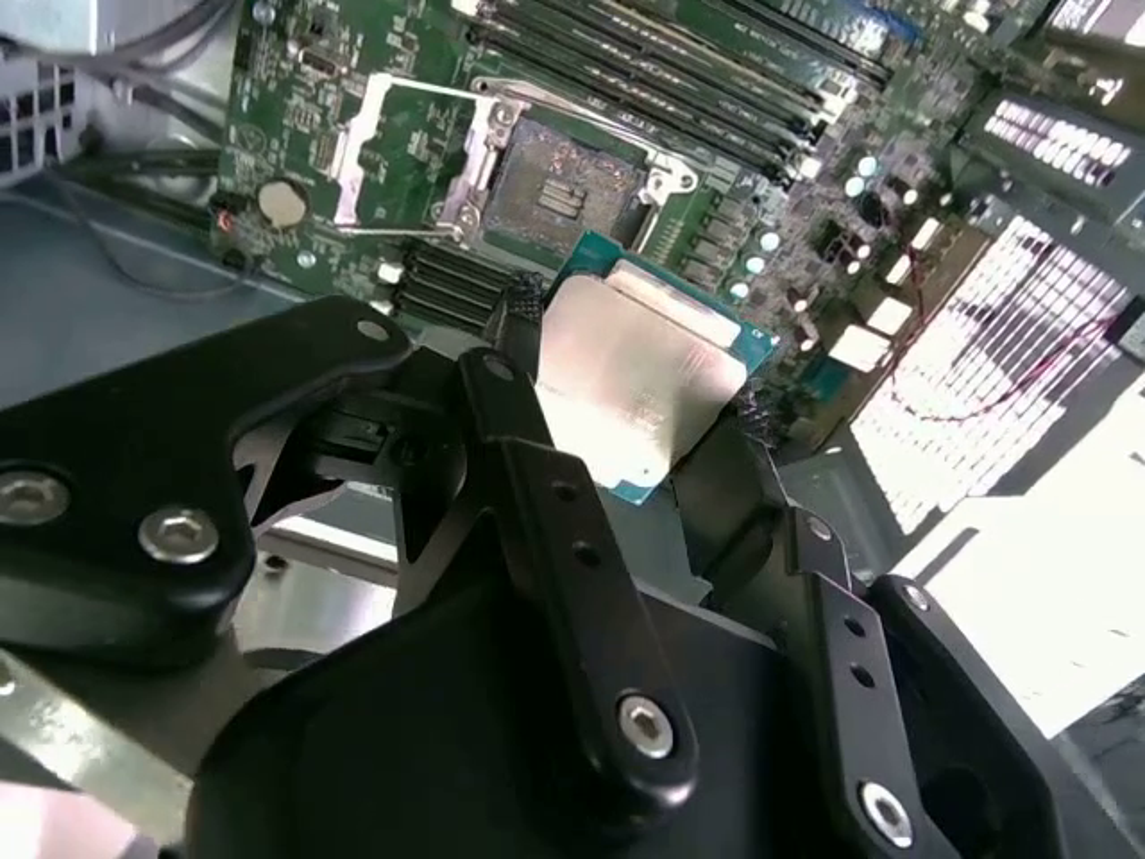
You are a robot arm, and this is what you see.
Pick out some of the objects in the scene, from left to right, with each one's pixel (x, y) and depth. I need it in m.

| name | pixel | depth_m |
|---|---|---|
| black RAM slot | [414, 281] | 0.333 |
| black RAM slot | [423, 294] | 0.337 |
| black RAM slot | [424, 312] | 0.342 |
| black RAM slot | [483, 287] | 0.336 |
| black RAM slot | [496, 278] | 0.334 |
| black RAM slot | [514, 43] | 0.276 |
| black RAM slot | [720, 108] | 0.289 |
| black RAM slot | [775, 68] | 0.279 |
| green computer motherboard | [777, 158] | 0.297 |
| black RAM slot | [780, 101] | 0.285 |

